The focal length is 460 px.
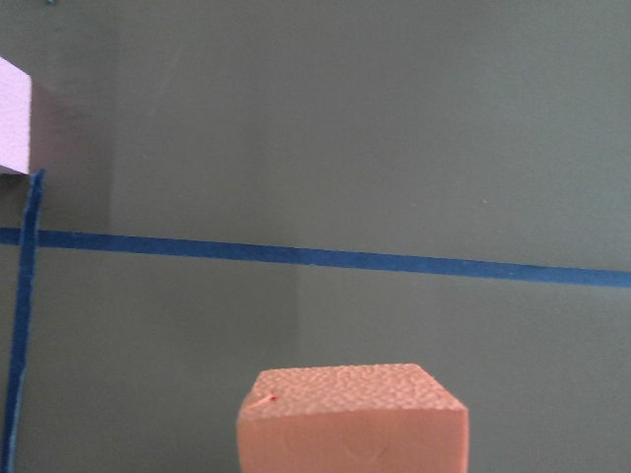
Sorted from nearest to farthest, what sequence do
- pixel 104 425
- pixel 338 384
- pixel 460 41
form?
pixel 338 384
pixel 104 425
pixel 460 41

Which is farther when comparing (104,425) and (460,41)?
(460,41)

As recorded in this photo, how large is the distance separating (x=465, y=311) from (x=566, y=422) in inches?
3.44

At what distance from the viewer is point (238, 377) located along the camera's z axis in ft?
0.880

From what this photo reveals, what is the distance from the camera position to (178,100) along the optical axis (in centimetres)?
28.2

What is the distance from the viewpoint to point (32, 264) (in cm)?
27.0

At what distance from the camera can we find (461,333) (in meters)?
0.274

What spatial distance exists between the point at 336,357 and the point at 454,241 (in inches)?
3.90

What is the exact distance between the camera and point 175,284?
0.893 ft

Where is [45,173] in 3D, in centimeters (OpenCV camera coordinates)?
(-16.2, -3.9, 27.5)

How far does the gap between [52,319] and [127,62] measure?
0.162m

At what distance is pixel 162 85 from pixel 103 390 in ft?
0.610

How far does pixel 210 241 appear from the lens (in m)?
0.275

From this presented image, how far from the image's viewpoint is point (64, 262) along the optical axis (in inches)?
10.68

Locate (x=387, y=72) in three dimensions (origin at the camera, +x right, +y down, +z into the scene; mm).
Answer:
(45, -104, 287)

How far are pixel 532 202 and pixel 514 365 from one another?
99mm

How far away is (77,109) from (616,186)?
1.104ft

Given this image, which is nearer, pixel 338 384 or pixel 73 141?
pixel 338 384

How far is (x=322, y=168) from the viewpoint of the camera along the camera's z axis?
28.0cm

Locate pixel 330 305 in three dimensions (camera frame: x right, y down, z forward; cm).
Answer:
(0.9, 4.0, 27.3)

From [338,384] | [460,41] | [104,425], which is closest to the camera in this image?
[338,384]

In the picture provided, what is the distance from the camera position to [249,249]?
27.5 cm
